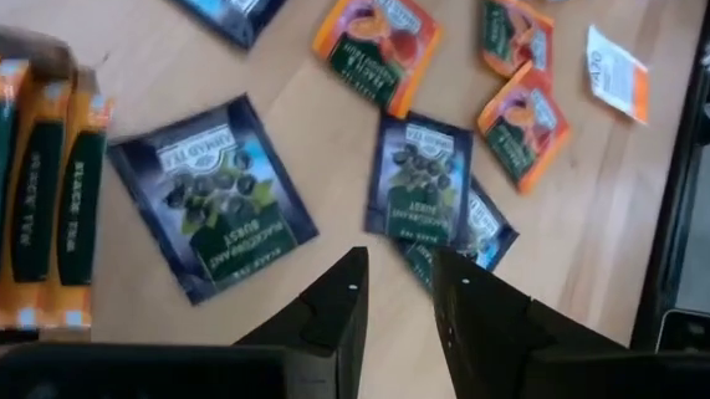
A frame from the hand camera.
### A person stands opposite the camera, facing it. Is 'reach left from the dark sachet near <202, 170>' the right advice for getting the orange sachet near <378, 36>? Format: JSON
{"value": "yes"}

### Turning the picture a quarter turn counterclockwise, is the dark sachet near <202, 170> then above or below the orange sachet near <378, 36>? Format: JSON
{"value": "below"}

### If objects were handed over in order from the top of the image to the bottom, which of the dark sachet near <202, 170> or the orange sachet near <378, 36> would be handed over first? Format: JSON
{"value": "the orange sachet"}

